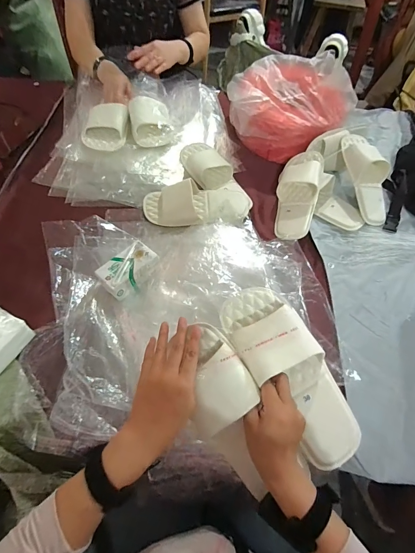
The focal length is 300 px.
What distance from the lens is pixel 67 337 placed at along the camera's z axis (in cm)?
52.0

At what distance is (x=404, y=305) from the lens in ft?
1.95

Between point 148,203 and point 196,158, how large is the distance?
0.16m

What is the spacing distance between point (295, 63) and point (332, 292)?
587 mm

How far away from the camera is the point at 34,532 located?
311 millimetres

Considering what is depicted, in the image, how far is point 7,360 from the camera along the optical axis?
50.1 cm

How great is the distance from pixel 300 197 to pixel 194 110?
0.42 meters

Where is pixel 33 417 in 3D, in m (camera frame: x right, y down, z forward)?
(-0.262, 0.211, 0.464)

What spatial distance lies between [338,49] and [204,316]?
3.498 ft

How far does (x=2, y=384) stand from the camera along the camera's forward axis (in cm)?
47.6

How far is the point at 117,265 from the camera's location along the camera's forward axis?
57.0cm

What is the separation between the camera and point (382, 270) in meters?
0.63

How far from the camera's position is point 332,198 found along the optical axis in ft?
2.34

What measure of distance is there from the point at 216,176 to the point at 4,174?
0.49 metres

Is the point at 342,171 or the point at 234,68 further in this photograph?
the point at 234,68

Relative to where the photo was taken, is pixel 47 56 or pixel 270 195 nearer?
pixel 270 195

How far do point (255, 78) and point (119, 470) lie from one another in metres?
0.84

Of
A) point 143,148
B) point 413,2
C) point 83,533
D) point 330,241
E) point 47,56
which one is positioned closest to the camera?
point 83,533

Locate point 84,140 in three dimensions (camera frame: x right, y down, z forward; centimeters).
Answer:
(-30.1, -33.3, 72.9)

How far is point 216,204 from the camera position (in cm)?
68.4

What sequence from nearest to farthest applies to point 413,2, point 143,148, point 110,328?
point 110,328 → point 143,148 → point 413,2

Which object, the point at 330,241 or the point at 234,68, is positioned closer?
the point at 330,241

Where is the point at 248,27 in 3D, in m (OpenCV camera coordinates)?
(0.155, -0.933, 1.090)
